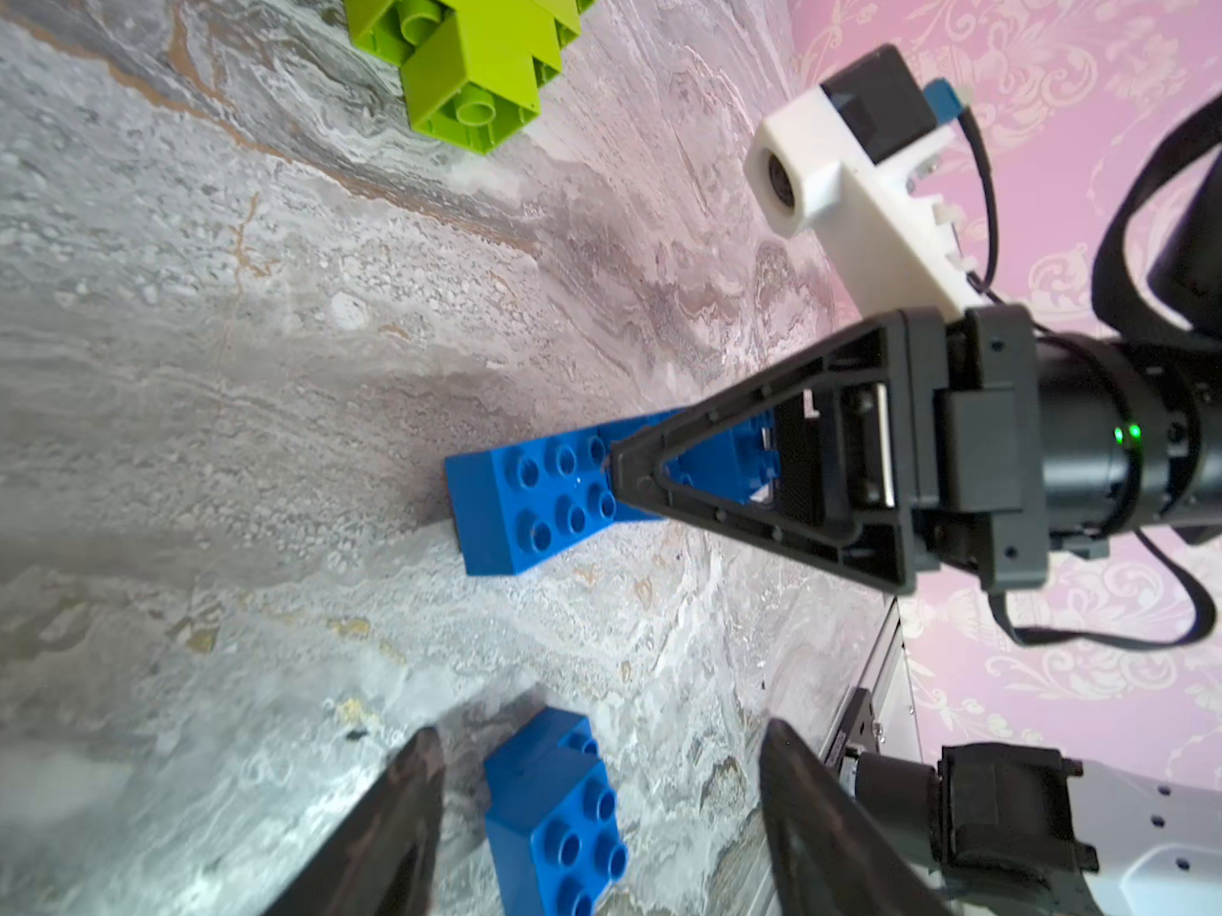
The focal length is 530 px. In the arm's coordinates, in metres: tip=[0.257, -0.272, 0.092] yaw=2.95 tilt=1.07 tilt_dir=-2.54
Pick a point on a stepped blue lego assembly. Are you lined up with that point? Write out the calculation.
Stepped blue lego assembly: pixel (560, 856)
Where the gripper would land if lowered vertically: (370, 686)
Offset right in the picture ≈ 0.036 m
Offset up in the picture ≈ -0.041 m
Picture right, in the arm's axes = (cos(yaw), sin(yaw)) = (cos(2.95), sin(2.95)) = (-0.982, 0.190)
Picture up, in the arm's axes = (-sin(yaw), cos(yaw)) = (-0.190, -0.982)
Move = offset right × picture right + offset up × picture up = 0.036 × (-0.982, 0.190) + (-0.041) × (-0.190, -0.982) = (-0.028, 0.047) m
New position = tip + move = (0.257, -0.272) + (-0.028, 0.047) = (0.229, -0.225) m
Length of the move = √((-0.028)² + 0.047²) = 0.055 m
Lined up (within 0.02 m)? 0.055 ≥ 0.02, so no
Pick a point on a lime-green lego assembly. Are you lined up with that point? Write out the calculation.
Lime-green lego assembly: pixel (472, 44)
Where the gripper would land if lowered vertically: (370, 686)
Offset right in the picture ≈ -0.003 m
Offset up in the picture ≈ 0.173 m
Picture right, in the arm's axes = (cos(yaw), sin(yaw)) = (cos(2.95), sin(2.95)) = (-0.982, 0.190)
Picture up, in the arm's axes = (-sin(yaw), cos(yaw)) = (-0.190, -0.982)
Move = offset right × picture right + offset up × picture up = -0.003 × (-0.982, 0.190) + 0.173 × (-0.190, -0.982) = (-0.030, -0.170) m
New position = tip + move = (0.257, -0.272) + (-0.030, -0.170) = (0.227, -0.442) m
Length of the move = √((-0.030)² + (-0.170)²) = 0.173 m
Lined up (within 0.02 m)? 0.173 ≥ 0.02, so no
